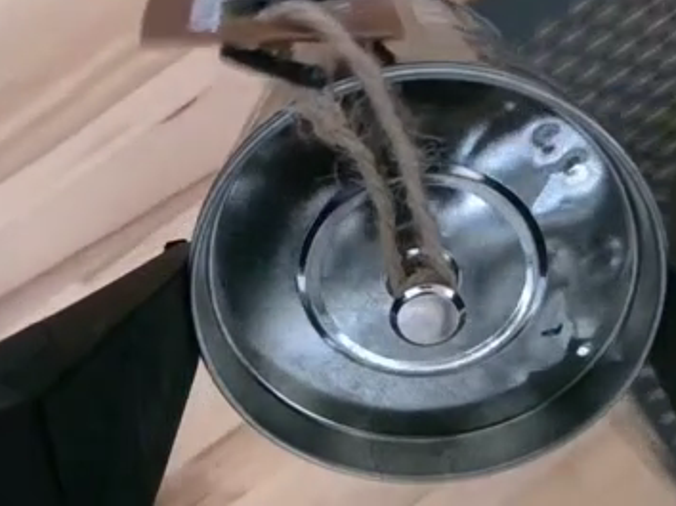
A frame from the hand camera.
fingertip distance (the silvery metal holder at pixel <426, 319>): 0.7 in.
